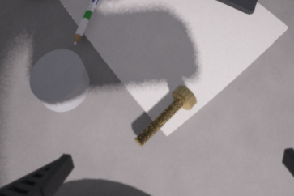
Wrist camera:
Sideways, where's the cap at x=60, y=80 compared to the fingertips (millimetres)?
110 millimetres to the left.
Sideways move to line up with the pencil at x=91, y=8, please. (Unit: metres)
0.112 metres to the left, more or less.
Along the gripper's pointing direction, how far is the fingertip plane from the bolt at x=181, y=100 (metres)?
Looks like 0.106 metres.
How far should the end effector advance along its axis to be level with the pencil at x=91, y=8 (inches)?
7.2 inches or so.
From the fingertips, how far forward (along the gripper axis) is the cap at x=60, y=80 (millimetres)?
Still 96 millimetres.
